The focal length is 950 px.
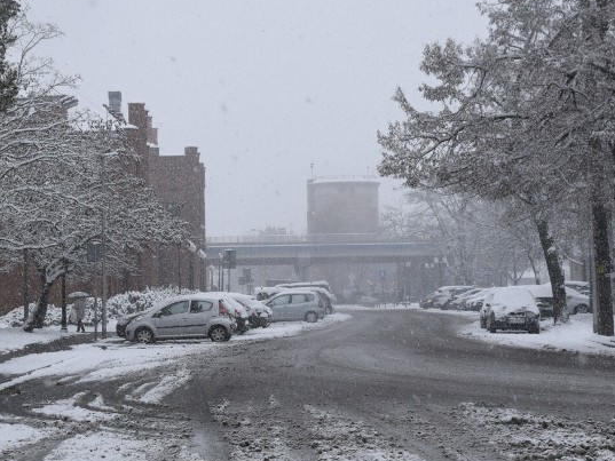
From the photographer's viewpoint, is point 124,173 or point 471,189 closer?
point 471,189

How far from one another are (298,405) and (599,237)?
16809mm

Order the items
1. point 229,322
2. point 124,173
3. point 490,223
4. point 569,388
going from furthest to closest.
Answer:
point 490,223 → point 124,173 → point 229,322 → point 569,388

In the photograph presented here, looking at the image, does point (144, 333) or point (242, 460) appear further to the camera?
point (144, 333)

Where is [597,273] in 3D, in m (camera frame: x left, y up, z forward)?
(-8.03, -1.21, 26.49)

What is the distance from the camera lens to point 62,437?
956 centimetres

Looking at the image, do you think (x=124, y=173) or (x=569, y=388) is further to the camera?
(x=124, y=173)

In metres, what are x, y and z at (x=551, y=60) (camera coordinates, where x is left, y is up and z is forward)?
(-5.72, 4.00, 22.38)

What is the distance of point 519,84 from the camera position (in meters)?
23.9

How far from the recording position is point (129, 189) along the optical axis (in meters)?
34.9

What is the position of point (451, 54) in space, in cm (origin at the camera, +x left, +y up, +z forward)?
(-383, 469, 2537)

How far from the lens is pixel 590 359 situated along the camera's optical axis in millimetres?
19442

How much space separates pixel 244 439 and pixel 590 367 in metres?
9.81

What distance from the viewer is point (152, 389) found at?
14368mm

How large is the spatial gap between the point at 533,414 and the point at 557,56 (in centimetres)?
1385

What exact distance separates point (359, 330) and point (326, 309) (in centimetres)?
1525

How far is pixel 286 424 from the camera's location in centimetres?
1015

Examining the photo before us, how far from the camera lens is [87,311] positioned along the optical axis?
4357cm

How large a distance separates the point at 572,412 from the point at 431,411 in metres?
1.57

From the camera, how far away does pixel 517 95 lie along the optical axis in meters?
24.4

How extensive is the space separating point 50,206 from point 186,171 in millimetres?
49868

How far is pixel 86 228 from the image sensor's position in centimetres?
3114

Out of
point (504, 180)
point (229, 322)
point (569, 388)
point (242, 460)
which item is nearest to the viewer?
point (242, 460)
